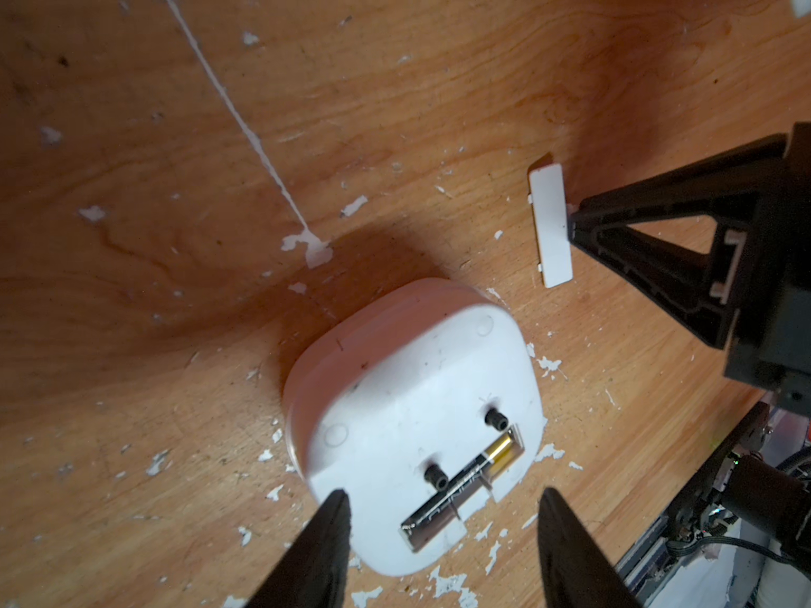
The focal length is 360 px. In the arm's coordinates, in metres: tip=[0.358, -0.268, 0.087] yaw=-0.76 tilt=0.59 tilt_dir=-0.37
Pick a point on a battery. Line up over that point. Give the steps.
Battery: pixel (463, 483)
Spot straight below the gripper: (402, 453)
Error right in the picture ≈ 0.026 m
Error up in the picture ≈ -0.023 m
Picture right, in the arm's axes = (cos(yaw), sin(yaw)) = (cos(-0.76), sin(-0.76)) = (0.725, -0.689)
Picture up, in the arm's axes = (-sin(yaw), cos(yaw)) = (0.689, 0.725)
Move = error right * picture right + error up * picture up = 0.026 * (0.725, -0.689) + (-0.023) * (0.689, 0.725) = (0.003, -0.035) m
Target = tip + move = (0.358, -0.268) + (0.003, -0.035) = (0.361, -0.303) m
Distance to move = sqrt(0.003^2 + (-0.035)^2) = 0.035 m
Already lined up (within 0.02 m)? 0.035 >= 0.02, so no
